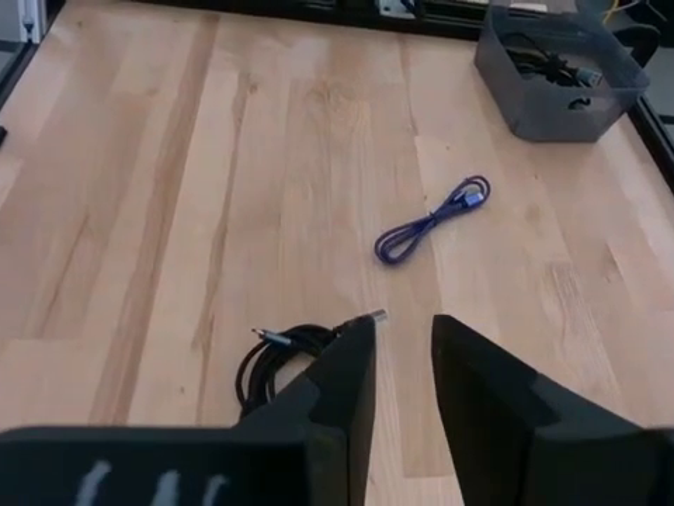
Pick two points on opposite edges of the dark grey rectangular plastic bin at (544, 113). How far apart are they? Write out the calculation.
Real size ≈ 19.1 cm
Edge pixels: (478, 68), (646, 87)
Size in the image = sqrt((646 - 478)^2 + (87 - 68)^2) = 169 px
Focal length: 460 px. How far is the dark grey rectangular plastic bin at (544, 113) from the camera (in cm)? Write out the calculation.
Distance = focal length * real size / size in the image = 460 * 19.1 / 169 = 52.0 cm
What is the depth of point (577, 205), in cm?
47.7
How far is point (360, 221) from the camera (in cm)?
42.1
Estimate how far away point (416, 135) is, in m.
0.500
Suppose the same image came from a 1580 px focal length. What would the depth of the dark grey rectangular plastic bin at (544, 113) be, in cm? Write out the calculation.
Distance = focal length * real size / size in the image = 1580 * 19.1 / 169 = 178.6 cm
